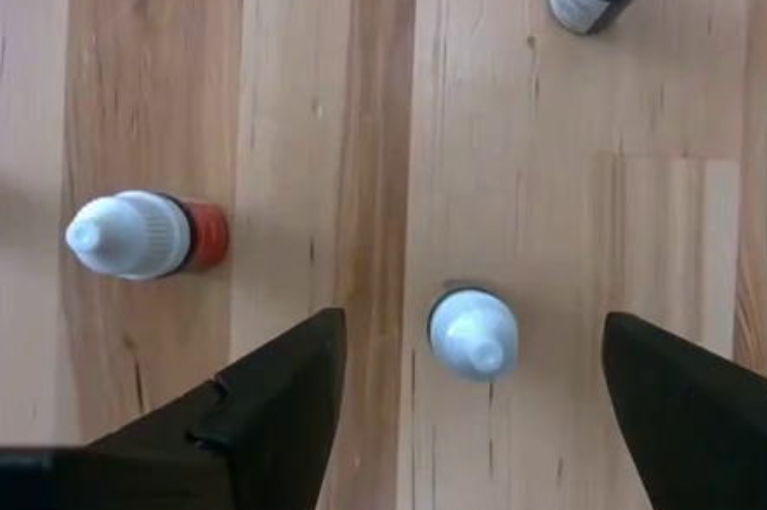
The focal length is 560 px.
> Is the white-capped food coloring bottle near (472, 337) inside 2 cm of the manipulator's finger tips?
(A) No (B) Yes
(B)
